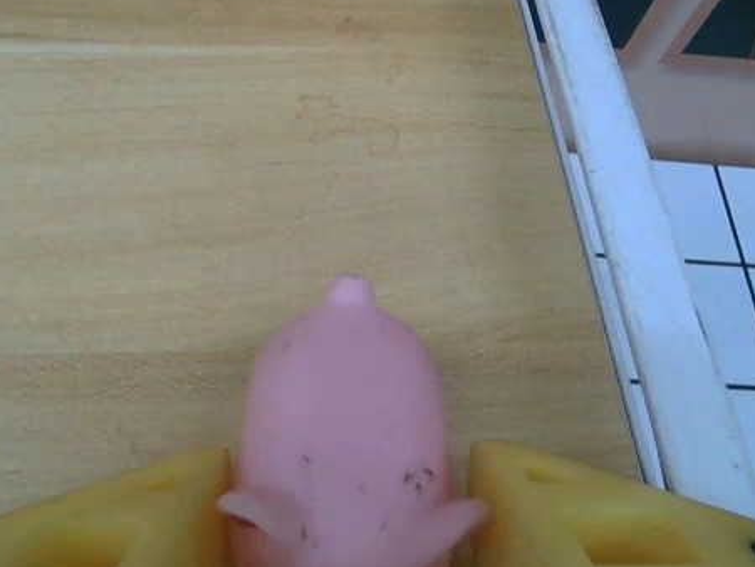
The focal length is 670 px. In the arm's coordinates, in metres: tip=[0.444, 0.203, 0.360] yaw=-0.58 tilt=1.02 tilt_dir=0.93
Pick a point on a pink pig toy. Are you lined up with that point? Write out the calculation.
Pink pig toy: pixel (344, 507)
Going straight down, the gripper lands at: (349, 477)
Gap right in the image ≈ -0.002 m
Gap up in the image ≈ -0.007 m
Image right, in the arm's axes = (cos(yaw), sin(yaw)) = (cos(-0.58), sin(-0.58)) = (0.836, -0.548)
Image up, in the arm's axes = (-sin(yaw), cos(yaw)) = (0.548, 0.836)
Move = gap right × image right + gap up × image up = -0.002 × (0.836, -0.548) + (-0.007) × (0.548, 0.836) = (-0.006, -0.005) m
New position = tip + move = (0.444, 0.203) + (-0.006, -0.005) = (0.438, 0.198) m
Distance to move = √((-0.006)² + (-0.005)²) = 0.008 m
Lined up (within 0.02 m)? 0.008 < 0.02, so yes
